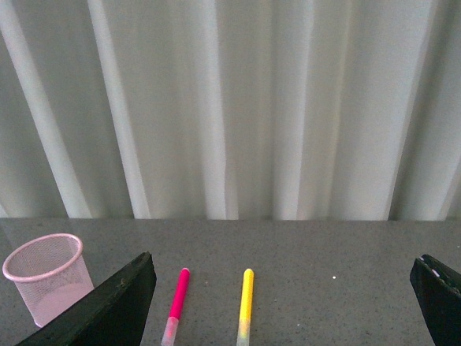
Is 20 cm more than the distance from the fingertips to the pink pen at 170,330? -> no
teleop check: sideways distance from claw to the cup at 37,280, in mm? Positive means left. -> 254
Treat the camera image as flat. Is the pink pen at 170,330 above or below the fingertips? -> below
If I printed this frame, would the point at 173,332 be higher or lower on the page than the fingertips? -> lower
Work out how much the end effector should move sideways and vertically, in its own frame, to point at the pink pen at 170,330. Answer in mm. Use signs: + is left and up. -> (116, -292)
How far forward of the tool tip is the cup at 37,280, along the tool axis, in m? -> 0.180
